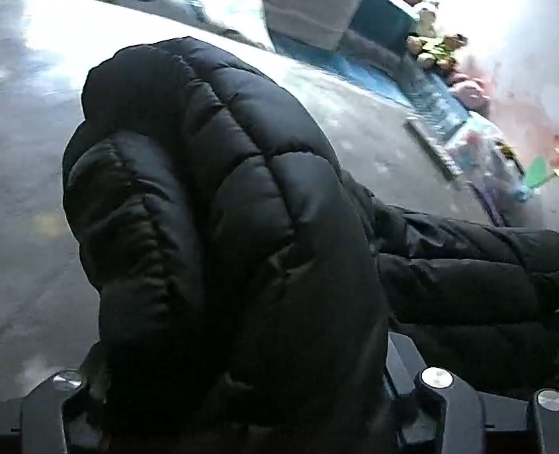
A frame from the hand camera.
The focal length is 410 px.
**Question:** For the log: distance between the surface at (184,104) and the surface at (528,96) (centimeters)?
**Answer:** about 253.0cm

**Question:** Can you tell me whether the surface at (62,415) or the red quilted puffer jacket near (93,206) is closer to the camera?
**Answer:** red quilted puffer jacket not found

